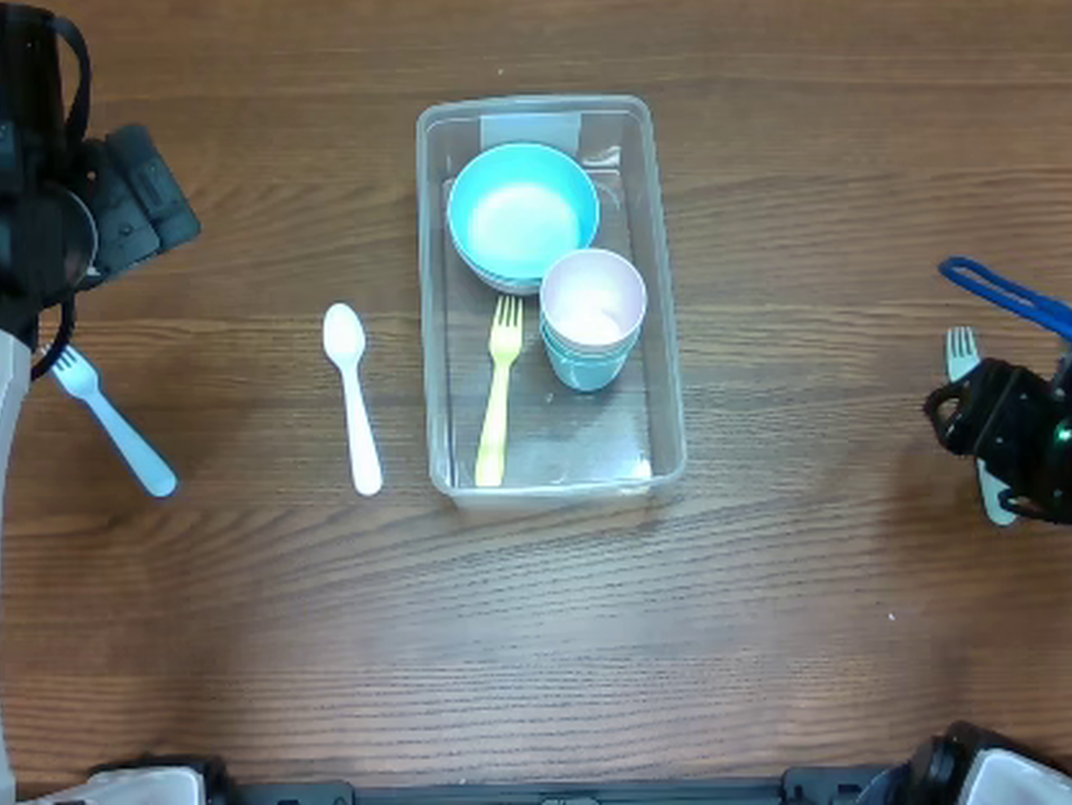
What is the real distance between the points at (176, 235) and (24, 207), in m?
0.188
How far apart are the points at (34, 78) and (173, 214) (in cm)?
14.0
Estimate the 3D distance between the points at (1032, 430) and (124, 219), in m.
0.557
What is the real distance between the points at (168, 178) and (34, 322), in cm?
18.4
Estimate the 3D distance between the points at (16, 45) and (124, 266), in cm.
14.4
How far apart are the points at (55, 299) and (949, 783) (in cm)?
58.2
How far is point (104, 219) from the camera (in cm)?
60.5
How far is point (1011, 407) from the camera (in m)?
0.750
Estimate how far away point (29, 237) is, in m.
0.447
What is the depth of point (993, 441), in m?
0.749
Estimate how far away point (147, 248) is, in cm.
61.0
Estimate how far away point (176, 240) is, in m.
0.632
